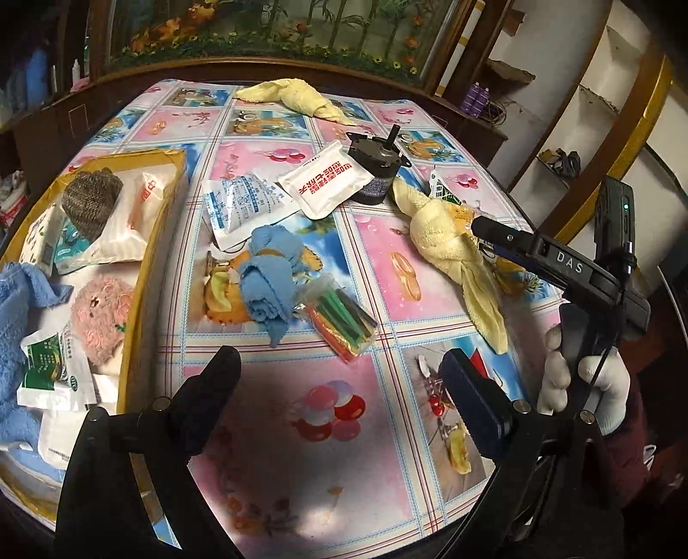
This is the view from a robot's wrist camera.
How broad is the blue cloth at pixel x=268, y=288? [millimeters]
about 35 mm
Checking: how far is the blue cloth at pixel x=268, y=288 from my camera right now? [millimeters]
about 151 mm
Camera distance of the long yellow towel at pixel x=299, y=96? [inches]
about 15.1 in
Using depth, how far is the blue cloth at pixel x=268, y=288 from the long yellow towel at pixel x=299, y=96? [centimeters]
about 40.5 cm
